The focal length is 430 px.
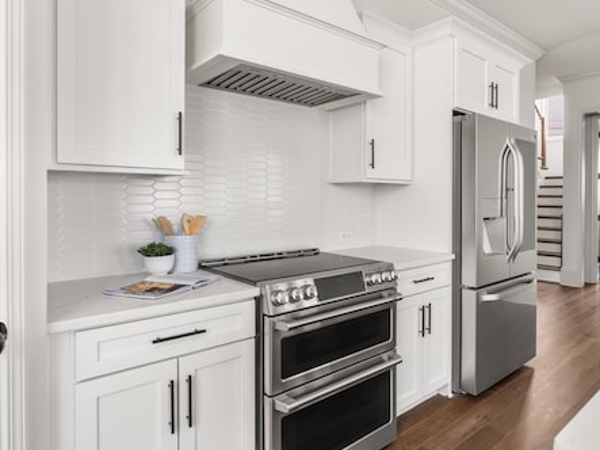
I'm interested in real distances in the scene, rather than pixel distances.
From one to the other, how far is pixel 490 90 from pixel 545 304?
10.1 feet

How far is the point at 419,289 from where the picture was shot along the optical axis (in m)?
2.48

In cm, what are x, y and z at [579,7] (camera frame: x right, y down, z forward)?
(258, -201, 374)

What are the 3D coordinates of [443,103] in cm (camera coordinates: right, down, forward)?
(92, -78, 267)

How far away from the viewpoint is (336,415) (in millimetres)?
1960

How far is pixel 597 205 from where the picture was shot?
223 inches

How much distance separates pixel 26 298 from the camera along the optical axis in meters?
1.27

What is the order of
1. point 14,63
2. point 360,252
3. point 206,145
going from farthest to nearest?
point 360,252, point 206,145, point 14,63

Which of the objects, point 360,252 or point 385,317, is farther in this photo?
point 360,252

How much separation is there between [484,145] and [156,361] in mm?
2172

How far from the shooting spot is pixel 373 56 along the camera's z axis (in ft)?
7.58

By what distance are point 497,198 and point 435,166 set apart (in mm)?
455

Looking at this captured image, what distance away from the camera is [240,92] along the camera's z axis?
240cm

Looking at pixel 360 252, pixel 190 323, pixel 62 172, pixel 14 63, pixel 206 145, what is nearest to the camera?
pixel 14 63

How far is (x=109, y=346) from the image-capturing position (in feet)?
4.78

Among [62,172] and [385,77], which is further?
[385,77]

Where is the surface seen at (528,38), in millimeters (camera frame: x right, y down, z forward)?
(2520, -2047, 4492)

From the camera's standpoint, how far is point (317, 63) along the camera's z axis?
6.86 ft

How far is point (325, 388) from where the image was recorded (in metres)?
1.88

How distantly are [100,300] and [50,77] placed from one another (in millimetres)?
793

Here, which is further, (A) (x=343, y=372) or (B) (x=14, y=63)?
(A) (x=343, y=372)

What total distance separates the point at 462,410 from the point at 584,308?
305 centimetres

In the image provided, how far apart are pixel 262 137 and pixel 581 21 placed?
3.66 meters
